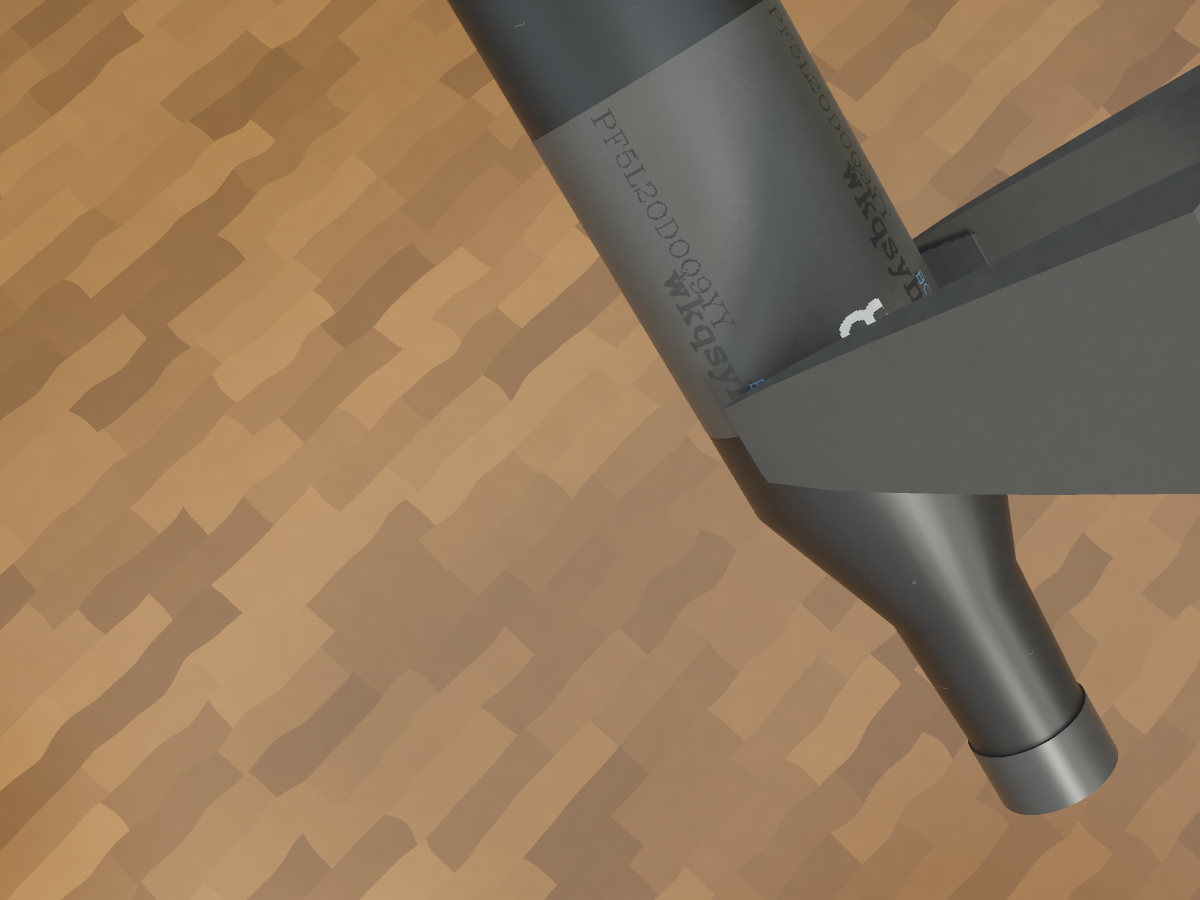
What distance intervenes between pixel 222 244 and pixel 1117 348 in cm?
146.2

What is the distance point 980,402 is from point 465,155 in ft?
4.689

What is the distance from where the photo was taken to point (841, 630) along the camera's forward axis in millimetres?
1469

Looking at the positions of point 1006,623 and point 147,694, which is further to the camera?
point 147,694

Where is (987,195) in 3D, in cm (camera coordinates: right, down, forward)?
(8.5, -5.6, 33.8)

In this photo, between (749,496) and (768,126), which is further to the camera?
(749,496)

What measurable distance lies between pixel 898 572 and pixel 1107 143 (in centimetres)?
9.9

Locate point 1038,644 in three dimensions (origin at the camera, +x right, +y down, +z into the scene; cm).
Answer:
(9.9, 4.4, 34.8)

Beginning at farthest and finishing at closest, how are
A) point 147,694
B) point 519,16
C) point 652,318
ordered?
1. point 147,694
2. point 652,318
3. point 519,16

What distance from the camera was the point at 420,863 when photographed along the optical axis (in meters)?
1.392

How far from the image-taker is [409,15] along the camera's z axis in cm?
170.1

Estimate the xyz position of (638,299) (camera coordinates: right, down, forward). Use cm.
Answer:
(0.8, -3.2, 32.8)

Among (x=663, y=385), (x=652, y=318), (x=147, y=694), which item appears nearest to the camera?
(x=652, y=318)

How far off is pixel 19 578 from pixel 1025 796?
130.0 cm

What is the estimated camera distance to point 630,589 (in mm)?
1481

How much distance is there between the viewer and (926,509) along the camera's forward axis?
1.065ft

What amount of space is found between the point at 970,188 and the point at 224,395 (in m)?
0.806

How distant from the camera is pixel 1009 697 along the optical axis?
0.347 metres

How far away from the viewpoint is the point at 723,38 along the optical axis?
0.301m

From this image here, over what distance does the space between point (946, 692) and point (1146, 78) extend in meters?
1.497

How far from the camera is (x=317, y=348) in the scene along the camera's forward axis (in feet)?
5.130

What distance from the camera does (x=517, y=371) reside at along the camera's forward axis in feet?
5.109

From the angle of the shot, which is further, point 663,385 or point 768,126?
point 663,385
